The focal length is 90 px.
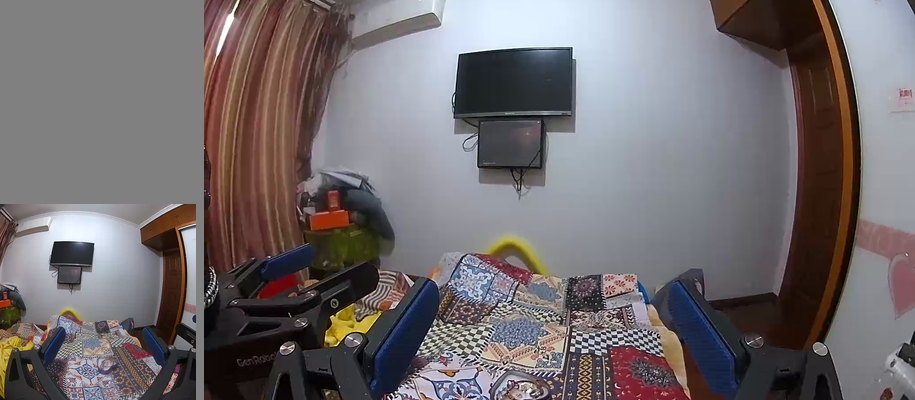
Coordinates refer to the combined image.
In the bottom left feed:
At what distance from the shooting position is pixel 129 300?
1.807 meters

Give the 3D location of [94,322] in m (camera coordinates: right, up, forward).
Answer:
(-0.038, -0.241, 1.072)

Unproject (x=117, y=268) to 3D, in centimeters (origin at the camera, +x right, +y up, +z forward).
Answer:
(37.2, 63.4, 165.0)

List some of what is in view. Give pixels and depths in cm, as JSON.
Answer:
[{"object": "bed", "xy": [98, 349], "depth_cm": 50.6}]

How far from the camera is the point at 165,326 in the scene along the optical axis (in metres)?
1.684

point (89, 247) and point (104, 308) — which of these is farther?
point (104, 308)

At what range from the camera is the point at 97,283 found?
1.626 metres

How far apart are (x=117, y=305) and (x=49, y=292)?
128.8 centimetres

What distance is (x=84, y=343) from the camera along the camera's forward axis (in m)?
0.547

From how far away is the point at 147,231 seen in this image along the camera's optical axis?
136.7cm

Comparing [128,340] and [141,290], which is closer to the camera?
[128,340]

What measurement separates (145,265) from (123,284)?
2.453ft

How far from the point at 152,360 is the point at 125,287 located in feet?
4.966

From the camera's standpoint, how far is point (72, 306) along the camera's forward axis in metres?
1.604

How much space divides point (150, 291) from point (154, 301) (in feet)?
0.973

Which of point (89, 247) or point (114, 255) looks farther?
point (114, 255)

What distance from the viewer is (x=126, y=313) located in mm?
1848

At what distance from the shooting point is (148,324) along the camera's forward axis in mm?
2071
